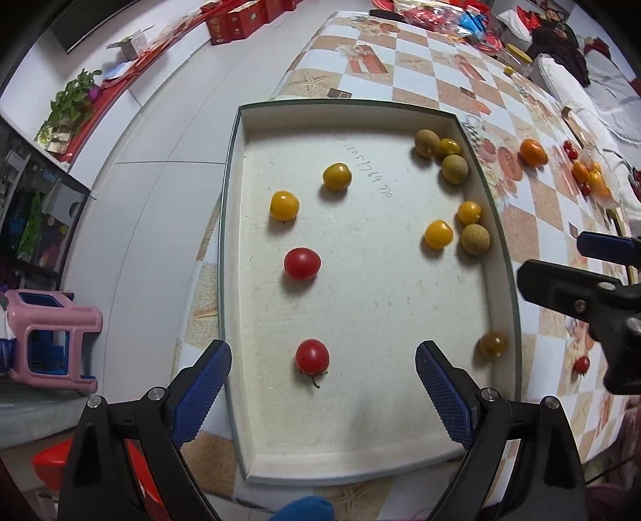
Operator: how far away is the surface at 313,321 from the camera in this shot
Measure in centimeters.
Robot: The camera is 16.8 centimeters from the surface at 313,321.
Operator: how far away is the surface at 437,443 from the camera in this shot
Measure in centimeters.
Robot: The camera is 14.3 centimeters from the surface at 437,443.
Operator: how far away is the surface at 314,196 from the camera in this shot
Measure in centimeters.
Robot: The camera is 18.8 centimeters from the surface at 314,196.
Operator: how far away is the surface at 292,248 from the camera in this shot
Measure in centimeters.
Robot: The camera is 17.8 centimeters from the surface at 292,248.
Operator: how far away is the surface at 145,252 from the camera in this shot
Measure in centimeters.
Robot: The camera is 77.9 centimeters from the surface at 145,252.
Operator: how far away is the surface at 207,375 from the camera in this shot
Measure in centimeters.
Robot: The camera is 9.8 centimeters from the surface at 207,375.
